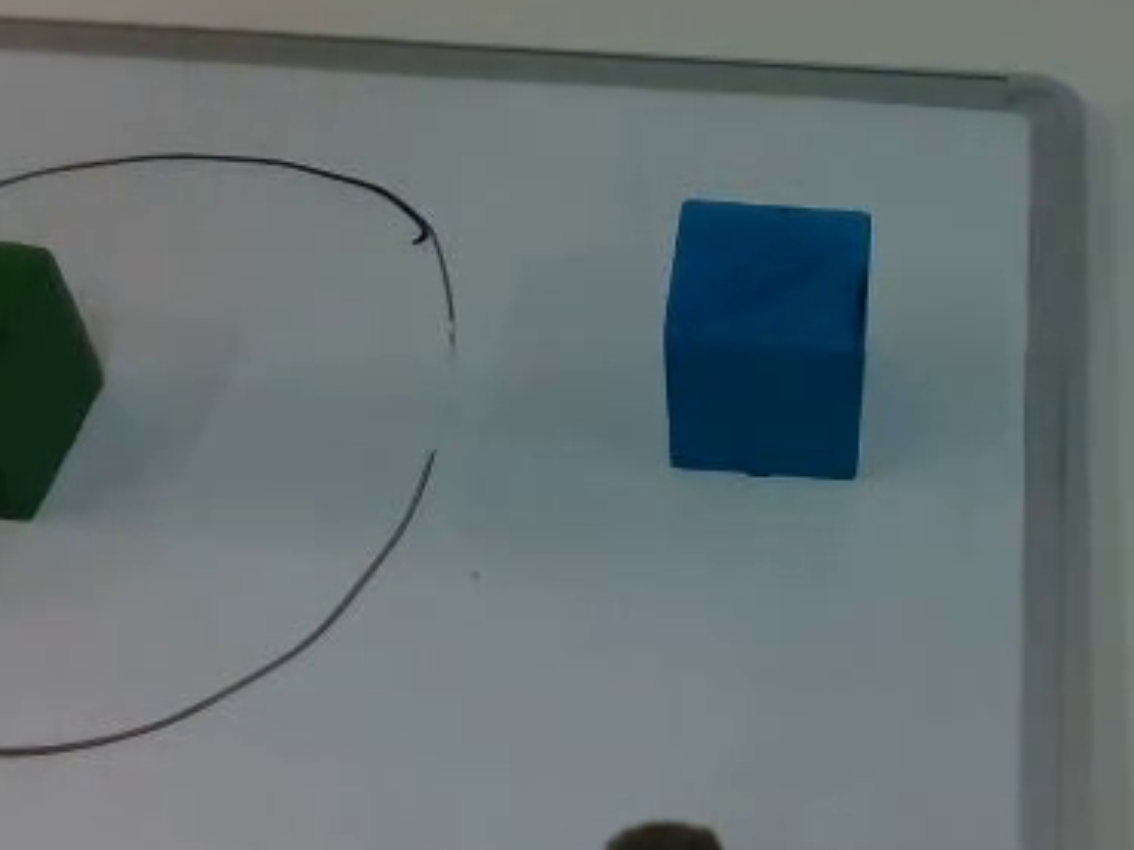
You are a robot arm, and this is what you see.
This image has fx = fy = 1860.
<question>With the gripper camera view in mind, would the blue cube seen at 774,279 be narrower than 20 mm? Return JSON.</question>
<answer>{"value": false}</answer>
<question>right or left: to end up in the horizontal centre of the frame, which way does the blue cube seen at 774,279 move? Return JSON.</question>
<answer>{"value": "left"}</answer>
